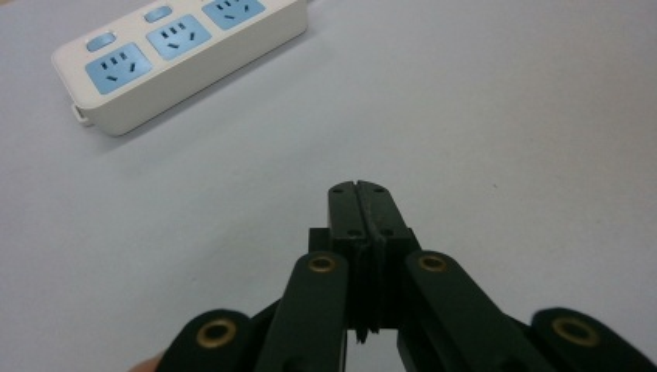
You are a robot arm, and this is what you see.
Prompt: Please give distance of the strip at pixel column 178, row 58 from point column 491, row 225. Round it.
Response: 21 centimeters

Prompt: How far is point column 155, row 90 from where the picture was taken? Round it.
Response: 21 centimeters

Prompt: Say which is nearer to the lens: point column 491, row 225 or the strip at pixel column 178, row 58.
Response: Point column 491, row 225

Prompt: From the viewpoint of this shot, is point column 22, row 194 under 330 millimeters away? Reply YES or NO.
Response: YES

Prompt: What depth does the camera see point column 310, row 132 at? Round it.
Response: 21 centimeters

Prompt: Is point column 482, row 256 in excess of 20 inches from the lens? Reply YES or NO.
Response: NO

